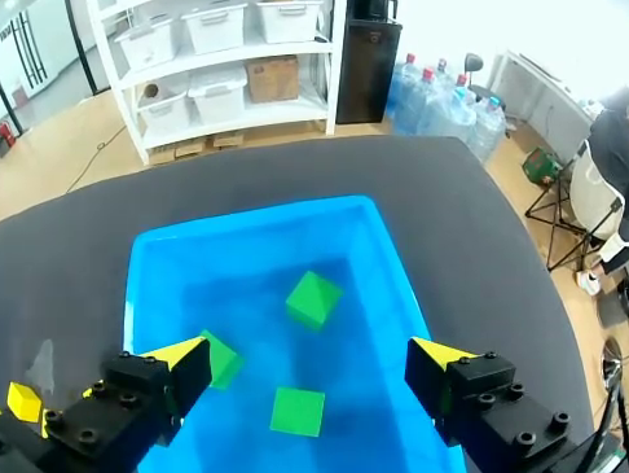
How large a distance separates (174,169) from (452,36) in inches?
77.22

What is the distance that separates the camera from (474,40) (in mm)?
1324

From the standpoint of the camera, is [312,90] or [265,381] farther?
[312,90]

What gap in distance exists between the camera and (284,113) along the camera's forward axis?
139.8cm

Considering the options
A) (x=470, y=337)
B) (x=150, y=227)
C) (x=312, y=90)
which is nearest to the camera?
(x=470, y=337)

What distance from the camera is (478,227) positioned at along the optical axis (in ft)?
0.879

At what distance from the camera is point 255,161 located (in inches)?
12.33

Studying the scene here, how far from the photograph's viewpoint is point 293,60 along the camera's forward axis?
4.107 ft

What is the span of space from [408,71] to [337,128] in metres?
0.574

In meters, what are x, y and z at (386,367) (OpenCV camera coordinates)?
(0.051, 0.094, 0.176)

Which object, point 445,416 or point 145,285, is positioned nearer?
point 445,416

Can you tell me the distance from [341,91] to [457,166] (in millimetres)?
1293

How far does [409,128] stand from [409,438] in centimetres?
160.5

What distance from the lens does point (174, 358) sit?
8.4cm

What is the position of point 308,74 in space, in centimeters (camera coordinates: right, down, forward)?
(-4.2, -105.8, 156.5)

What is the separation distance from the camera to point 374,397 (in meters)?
0.172

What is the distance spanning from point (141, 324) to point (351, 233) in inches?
6.27

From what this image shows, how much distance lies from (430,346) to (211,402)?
15.9cm

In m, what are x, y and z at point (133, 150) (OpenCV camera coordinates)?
(-1.178, -0.569, 1.445)

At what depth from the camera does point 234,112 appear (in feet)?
4.262

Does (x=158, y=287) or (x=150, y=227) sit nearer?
(x=158, y=287)

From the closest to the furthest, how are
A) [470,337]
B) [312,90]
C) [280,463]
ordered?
[280,463]
[470,337]
[312,90]

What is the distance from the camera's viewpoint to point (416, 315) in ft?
0.455
